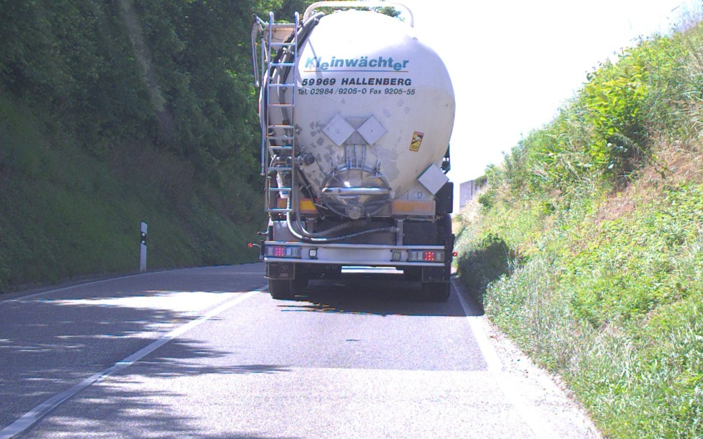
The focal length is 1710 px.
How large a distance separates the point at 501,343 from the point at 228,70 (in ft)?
137

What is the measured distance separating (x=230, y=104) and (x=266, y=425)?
160 feet

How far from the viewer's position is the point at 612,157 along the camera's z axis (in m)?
20.0

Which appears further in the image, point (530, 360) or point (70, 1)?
point (70, 1)

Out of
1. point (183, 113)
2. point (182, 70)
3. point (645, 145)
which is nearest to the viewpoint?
point (645, 145)

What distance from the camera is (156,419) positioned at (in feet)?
35.3

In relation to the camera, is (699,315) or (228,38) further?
(228,38)

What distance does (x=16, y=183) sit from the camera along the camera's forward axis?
31390 mm

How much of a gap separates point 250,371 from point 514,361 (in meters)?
2.66

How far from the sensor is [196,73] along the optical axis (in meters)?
50.0

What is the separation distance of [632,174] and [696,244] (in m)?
6.39

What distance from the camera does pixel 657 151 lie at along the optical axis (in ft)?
63.2

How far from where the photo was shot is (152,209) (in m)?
44.8

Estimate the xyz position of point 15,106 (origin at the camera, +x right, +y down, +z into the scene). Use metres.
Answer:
(-6.88, -2.30, 35.02)

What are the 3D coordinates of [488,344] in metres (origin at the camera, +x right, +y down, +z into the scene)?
(1.36, 1.23, 16.96)

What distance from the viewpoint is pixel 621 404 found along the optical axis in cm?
1042

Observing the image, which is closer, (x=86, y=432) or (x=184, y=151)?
(x=86, y=432)

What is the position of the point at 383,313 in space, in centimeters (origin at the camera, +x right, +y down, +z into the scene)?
(40, 115, 2095)

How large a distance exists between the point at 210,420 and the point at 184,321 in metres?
8.26

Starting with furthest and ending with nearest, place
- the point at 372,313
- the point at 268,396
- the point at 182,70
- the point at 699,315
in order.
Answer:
1. the point at 182,70
2. the point at 372,313
3. the point at 268,396
4. the point at 699,315

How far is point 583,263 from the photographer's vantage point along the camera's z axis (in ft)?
56.6

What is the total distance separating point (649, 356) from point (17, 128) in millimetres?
23734

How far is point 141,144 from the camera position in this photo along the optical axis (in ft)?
164
